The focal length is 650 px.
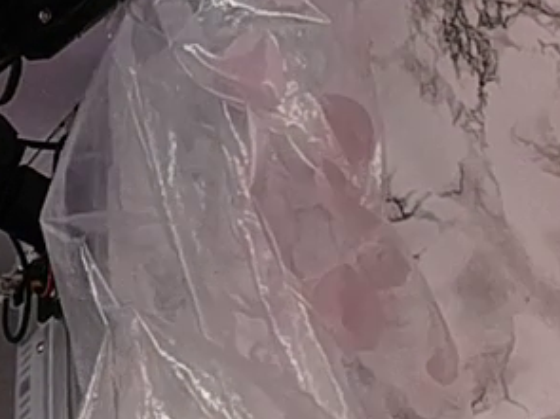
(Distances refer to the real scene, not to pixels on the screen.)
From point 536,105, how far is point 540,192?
4.7 centimetres

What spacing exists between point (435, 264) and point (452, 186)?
0.04 meters

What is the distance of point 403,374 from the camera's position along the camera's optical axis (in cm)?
26.6

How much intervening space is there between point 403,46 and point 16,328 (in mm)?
426

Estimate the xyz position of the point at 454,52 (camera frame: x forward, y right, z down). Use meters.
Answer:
(0.337, 0.094, -0.084)

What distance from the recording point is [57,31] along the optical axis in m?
0.28

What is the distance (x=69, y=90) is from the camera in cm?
75.2

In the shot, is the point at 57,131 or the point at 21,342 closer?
the point at 21,342

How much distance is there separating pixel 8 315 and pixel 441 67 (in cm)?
46.9

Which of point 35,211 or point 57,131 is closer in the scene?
point 35,211

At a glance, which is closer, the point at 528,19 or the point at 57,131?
the point at 528,19

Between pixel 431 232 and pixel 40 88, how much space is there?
0.59 metres

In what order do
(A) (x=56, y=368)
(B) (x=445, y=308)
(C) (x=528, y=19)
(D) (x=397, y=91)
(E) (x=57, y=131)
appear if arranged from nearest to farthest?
(B) (x=445, y=308)
(C) (x=528, y=19)
(D) (x=397, y=91)
(A) (x=56, y=368)
(E) (x=57, y=131)

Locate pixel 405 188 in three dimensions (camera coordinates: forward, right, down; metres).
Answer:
(0.317, 0.061, -0.010)

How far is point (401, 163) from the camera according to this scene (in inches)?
12.85

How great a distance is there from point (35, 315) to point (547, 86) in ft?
1.51

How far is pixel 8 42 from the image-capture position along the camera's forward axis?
28.4cm

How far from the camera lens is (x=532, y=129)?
278mm

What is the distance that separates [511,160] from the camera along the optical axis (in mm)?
278

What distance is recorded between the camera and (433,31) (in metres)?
0.36

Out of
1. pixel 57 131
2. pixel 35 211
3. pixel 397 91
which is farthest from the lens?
pixel 57 131

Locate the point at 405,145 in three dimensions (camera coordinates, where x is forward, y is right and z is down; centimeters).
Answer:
(33.2, 6.4, -3.3)

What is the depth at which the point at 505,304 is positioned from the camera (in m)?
0.25
